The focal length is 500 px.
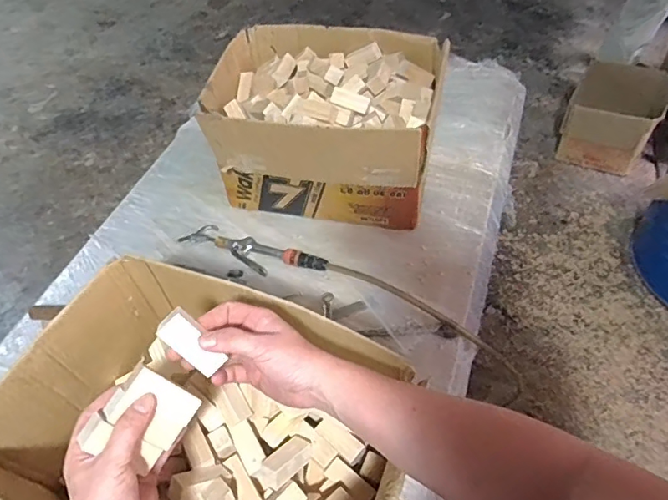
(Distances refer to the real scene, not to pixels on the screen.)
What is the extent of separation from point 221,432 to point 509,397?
1.09 metres

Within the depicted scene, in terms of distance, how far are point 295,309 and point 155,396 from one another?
0.17m

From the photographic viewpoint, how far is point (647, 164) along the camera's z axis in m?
1.94

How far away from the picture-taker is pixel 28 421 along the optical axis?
0.53 m

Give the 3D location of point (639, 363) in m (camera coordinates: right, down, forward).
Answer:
(0.912, 0.340, 1.512)

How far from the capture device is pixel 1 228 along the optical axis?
2.08m

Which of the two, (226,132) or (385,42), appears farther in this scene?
(385,42)

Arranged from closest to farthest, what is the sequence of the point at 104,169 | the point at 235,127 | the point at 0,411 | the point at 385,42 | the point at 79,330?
1. the point at 0,411
2. the point at 79,330
3. the point at 235,127
4. the point at 385,42
5. the point at 104,169

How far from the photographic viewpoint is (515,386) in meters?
1.47

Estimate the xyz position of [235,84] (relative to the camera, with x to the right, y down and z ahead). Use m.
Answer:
(-0.178, -0.298, 0.908)

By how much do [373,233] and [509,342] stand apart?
0.94 metres

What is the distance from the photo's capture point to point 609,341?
61.79 inches

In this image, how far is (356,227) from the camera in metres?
0.88

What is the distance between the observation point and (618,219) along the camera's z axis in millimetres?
1877

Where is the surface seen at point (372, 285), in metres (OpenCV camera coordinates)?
(0.060, 0.056, 0.794)

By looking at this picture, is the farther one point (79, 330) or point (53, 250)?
point (53, 250)

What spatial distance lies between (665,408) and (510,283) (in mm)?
565

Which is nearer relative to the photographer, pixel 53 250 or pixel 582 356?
pixel 582 356

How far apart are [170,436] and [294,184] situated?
494mm

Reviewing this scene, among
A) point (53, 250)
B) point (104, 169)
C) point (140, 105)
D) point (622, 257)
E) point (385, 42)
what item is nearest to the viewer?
point (385, 42)

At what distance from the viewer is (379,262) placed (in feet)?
2.74

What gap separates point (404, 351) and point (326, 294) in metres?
0.16

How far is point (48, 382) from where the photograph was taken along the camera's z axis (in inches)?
21.56
